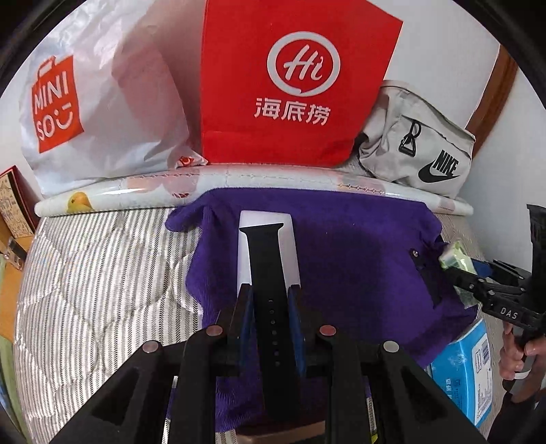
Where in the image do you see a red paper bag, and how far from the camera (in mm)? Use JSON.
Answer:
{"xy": [290, 85], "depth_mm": 195}

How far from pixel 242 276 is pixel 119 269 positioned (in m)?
0.135

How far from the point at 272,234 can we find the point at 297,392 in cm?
10.6

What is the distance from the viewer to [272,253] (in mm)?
143

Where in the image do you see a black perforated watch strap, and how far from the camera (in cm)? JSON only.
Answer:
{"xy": [268, 260], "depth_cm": 14.0}

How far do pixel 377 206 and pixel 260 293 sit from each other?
0.213 meters

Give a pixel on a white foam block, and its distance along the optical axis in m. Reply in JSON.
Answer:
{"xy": [290, 239], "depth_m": 0.188}

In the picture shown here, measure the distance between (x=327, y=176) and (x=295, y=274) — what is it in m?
0.142

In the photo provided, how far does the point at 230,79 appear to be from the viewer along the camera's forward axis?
0.181 metres

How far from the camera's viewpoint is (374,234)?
25.4 centimetres

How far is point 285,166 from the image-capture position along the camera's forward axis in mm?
252

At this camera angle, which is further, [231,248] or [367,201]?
[367,201]

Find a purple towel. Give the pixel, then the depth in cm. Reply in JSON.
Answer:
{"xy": [358, 246], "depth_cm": 23.9}

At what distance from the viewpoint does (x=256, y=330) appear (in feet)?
0.367

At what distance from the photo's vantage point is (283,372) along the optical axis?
91mm

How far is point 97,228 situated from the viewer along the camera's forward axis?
190mm

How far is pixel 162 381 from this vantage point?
0.055 meters

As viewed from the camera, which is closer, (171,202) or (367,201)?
(171,202)

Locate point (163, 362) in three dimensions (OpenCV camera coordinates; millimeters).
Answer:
(-40, 48, 62)

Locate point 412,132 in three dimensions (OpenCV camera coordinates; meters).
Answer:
(0.235, -0.172, 0.254)

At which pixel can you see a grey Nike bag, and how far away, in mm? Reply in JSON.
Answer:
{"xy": [415, 147], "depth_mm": 262}

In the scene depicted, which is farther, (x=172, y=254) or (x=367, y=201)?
(x=367, y=201)

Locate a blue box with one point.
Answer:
(468,368)
